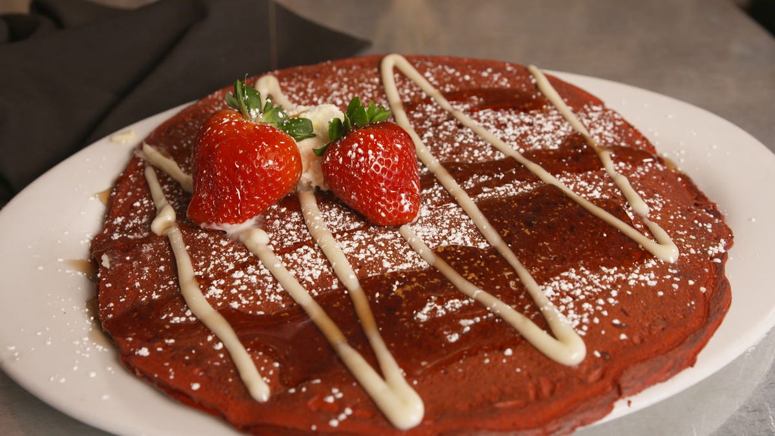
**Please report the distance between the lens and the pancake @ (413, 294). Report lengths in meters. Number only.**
0.385

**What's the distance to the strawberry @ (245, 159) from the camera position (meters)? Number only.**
0.398

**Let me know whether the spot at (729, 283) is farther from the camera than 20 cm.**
Yes

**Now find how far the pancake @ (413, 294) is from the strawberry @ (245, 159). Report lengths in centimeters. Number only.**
7.4

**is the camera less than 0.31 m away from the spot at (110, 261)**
No

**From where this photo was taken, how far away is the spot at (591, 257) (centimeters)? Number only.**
39.8

